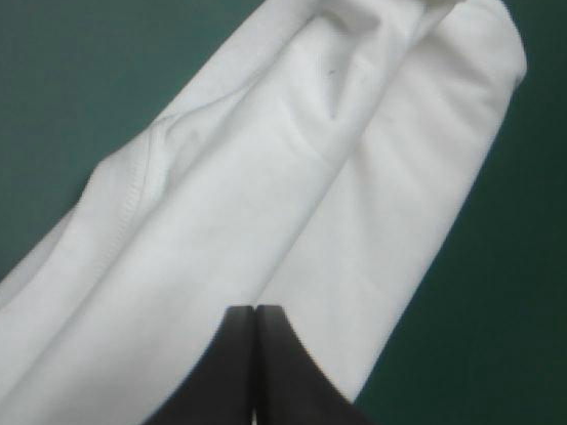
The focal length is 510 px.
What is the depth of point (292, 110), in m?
0.22
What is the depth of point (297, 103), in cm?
21.9
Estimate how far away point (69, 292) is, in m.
0.18
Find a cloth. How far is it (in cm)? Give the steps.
Location: (301, 179)
Endpoints: (116, 152), (369, 373)
Span in pixels = √((369 - 116)² + (373 - 152)²) = 336 px
Physical span ≈ 14.8 cm
Distance from the camera = focal length × physical span / span in pixels = 510 × 14.8 / 336 = 22.5 cm
